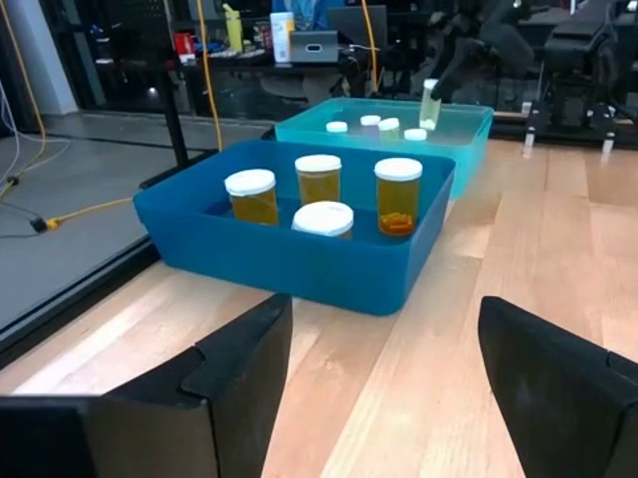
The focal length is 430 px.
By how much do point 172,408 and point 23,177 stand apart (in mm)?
3522

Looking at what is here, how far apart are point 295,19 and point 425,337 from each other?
6.641ft

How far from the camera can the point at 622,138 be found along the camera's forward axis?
60.2 centimetres

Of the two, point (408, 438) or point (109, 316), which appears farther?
point (109, 316)

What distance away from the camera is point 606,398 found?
2.24 inches

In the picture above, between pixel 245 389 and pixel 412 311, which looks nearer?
pixel 245 389

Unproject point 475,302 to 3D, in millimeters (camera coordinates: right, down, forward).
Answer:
(124, 50, 332)

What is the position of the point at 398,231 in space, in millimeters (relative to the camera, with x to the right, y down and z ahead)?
(80, -7, 427)

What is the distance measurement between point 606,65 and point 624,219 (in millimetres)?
261

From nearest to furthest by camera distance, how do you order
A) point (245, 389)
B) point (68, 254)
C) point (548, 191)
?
1. point (245, 389)
2. point (548, 191)
3. point (68, 254)

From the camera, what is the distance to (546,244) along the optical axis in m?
0.396

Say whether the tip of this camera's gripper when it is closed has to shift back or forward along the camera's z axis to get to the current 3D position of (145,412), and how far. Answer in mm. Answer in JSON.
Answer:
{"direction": "back", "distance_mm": 61}

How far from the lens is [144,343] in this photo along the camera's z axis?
0.323 meters

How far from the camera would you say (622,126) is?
0.622 m

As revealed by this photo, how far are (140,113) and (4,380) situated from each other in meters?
4.432

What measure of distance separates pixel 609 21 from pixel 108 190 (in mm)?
2683

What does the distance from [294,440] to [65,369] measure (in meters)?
0.174

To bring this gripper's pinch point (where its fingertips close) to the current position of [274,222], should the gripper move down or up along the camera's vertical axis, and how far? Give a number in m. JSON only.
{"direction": "up", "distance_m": 0.036}

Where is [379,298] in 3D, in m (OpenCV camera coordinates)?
(0.045, 0.044, 0.314)

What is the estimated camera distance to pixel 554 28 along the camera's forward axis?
58.5 centimetres

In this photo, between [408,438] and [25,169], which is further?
[25,169]

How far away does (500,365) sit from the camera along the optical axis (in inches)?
3.51

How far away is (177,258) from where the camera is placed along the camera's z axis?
0.397 metres

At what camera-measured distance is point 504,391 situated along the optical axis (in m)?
0.088

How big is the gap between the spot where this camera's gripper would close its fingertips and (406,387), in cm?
17.9

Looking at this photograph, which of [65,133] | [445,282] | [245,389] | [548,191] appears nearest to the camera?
[245,389]

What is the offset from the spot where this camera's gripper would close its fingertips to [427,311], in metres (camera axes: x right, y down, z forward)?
(0.066, 0.036, 0.219)
